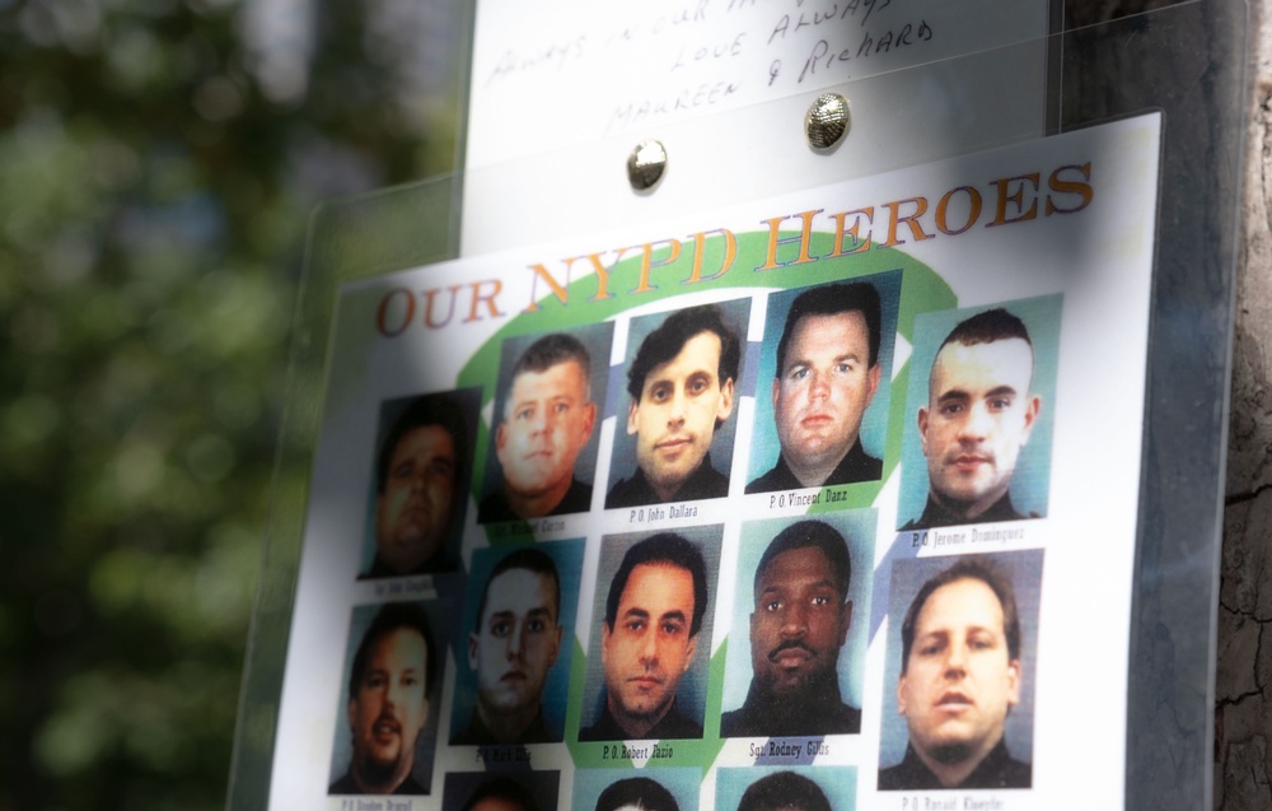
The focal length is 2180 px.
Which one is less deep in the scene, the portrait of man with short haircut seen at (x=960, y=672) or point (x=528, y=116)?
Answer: portrait of man with short haircut seen at (x=960, y=672)
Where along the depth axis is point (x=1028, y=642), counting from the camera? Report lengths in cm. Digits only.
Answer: 48.0
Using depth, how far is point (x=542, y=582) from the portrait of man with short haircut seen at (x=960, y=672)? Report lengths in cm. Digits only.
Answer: 12.4
